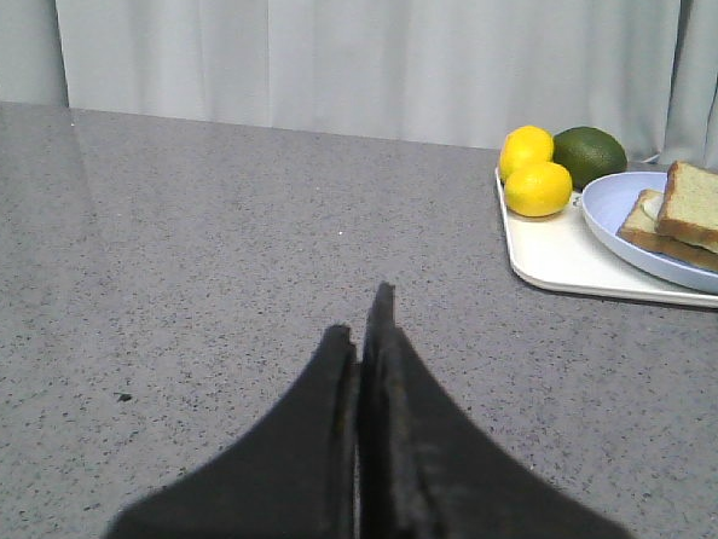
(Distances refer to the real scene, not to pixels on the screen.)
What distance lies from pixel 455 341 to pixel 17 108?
2.356 feet

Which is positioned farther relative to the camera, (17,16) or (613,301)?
(17,16)

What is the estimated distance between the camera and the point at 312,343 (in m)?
0.43

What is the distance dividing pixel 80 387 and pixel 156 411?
0.06 m

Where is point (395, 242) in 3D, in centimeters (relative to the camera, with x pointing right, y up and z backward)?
(3.5, 2.6, -56.4)

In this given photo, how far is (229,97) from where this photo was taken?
0.80m

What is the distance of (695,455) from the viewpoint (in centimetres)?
36.2

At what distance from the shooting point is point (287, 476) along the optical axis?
0.225 ft

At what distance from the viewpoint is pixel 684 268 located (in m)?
0.48

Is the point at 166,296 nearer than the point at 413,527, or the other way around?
the point at 413,527

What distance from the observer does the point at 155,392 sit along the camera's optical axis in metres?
0.39

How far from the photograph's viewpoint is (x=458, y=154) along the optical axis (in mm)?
768

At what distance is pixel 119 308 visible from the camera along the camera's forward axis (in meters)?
0.46

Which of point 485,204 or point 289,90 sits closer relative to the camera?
point 485,204

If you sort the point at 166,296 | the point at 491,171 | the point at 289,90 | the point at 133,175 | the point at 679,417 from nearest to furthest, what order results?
the point at 679,417 < the point at 166,296 < the point at 133,175 < the point at 491,171 < the point at 289,90

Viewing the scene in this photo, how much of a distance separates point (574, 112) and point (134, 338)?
0.61 metres

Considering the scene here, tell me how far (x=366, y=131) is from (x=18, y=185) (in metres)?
0.42

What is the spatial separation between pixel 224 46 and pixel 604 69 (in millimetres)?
485

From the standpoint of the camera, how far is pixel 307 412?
0.09 m

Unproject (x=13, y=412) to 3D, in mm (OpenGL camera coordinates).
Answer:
(-206, -85, -366)

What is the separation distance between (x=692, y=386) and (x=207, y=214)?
1.448ft

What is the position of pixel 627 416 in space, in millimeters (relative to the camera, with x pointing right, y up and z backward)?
(173, -94, -386)

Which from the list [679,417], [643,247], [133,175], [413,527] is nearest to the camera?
[413,527]
